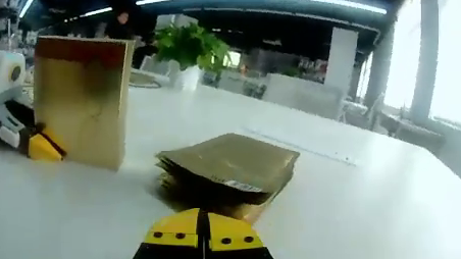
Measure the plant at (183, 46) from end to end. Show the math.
Real size ≈ 32.1 cm
Edges: (156, 45), (228, 49)
Size in the image = √((228 - 156)² + (49 - 45)²) = 72 px
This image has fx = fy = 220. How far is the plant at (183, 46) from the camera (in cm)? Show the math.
Depth = focal length · real size / size in the image = 220 · 32.1 / 72 = 98.1 cm
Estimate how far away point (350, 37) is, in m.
4.13
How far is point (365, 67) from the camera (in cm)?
423.3
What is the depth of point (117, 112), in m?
0.23
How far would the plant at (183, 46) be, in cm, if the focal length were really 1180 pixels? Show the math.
Depth = focal length · real size / size in the image = 1180 · 32.1 / 72 = 526.1 cm
